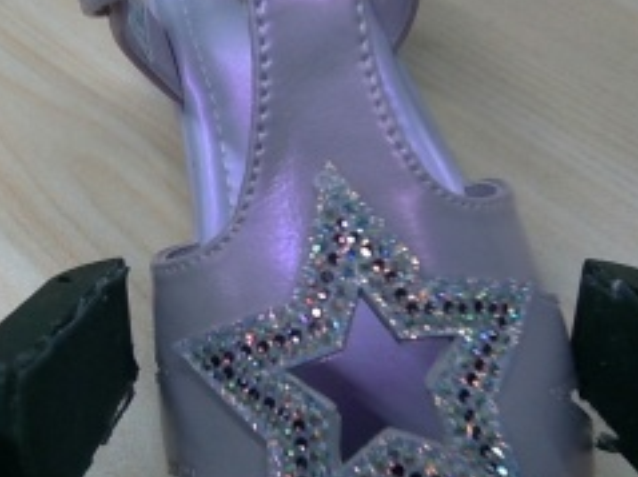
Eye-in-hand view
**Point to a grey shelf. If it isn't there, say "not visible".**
not visible

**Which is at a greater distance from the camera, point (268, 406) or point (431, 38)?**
Point (431, 38).

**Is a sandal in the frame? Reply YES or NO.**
YES.

